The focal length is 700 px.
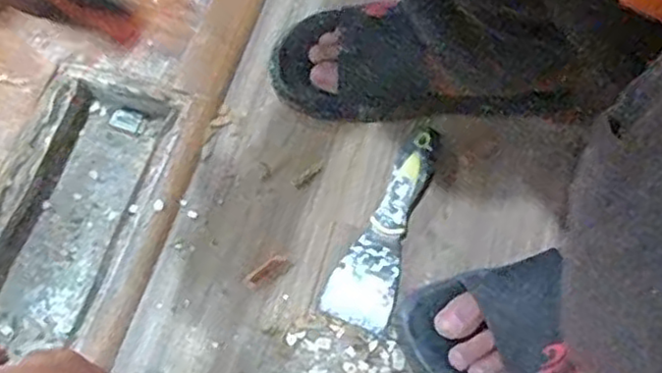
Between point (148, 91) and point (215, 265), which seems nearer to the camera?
point (215, 265)

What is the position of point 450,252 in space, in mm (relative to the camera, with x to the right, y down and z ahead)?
(107, 59, 627)

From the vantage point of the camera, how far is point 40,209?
66.1 cm

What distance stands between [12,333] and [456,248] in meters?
0.402

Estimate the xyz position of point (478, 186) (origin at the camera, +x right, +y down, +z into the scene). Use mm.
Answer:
(135, 0, 639)

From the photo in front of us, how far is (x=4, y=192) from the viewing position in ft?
2.067

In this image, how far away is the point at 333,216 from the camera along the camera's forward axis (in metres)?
0.628

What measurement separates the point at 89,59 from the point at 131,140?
0.283 ft

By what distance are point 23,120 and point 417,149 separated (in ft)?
1.209

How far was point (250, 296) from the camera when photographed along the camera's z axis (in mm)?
598

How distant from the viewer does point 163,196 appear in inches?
24.39

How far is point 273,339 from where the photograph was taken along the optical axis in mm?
585

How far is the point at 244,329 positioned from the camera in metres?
0.587

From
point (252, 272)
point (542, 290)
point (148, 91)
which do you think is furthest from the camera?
point (148, 91)

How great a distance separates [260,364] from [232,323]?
42 millimetres

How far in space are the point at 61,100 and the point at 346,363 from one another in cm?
36.8

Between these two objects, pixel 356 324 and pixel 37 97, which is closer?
pixel 356 324

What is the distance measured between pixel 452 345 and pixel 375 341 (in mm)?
63

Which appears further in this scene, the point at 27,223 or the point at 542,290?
the point at 27,223

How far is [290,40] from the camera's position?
0.667 metres

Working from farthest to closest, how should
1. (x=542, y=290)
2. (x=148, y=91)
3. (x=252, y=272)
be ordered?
(x=148, y=91) > (x=252, y=272) > (x=542, y=290)

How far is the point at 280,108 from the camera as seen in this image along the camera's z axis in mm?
667

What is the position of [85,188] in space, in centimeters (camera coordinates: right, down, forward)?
(-23.6, 0.2, 67.4)
